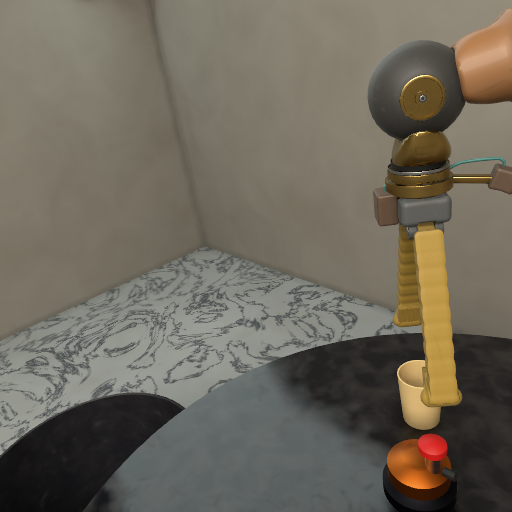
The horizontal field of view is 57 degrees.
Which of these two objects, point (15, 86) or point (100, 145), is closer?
point (15, 86)

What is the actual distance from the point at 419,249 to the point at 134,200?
2942 millimetres

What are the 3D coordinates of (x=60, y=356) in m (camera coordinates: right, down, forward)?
(-1.074, 0.552, 2.575)

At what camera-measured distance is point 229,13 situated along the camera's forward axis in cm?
249.7

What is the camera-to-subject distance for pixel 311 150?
7.982 ft

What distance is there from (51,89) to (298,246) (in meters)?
1.720

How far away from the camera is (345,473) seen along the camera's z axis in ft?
2.340

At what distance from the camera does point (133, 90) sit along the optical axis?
10.049ft

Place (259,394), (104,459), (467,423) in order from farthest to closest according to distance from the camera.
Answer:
1. (104,459)
2. (259,394)
3. (467,423)

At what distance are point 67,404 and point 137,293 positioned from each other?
3.441ft

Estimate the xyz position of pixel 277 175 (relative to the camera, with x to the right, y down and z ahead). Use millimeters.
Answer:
(124, -466, 2713)

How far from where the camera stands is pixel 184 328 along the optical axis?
2.624 metres

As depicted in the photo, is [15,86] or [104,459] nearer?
[104,459]

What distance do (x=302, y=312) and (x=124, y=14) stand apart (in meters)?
2.139

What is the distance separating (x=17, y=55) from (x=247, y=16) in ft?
4.253

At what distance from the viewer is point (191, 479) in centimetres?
75.1

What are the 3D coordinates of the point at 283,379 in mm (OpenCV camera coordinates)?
(55, 246, 935)

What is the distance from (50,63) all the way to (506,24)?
9.332 ft

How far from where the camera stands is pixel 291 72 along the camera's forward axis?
233.0cm

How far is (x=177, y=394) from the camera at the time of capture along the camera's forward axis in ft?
6.944

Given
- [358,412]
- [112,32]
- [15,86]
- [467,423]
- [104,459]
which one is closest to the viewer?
[467,423]

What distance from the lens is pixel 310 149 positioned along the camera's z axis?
2436 mm

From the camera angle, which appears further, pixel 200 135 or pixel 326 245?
pixel 200 135
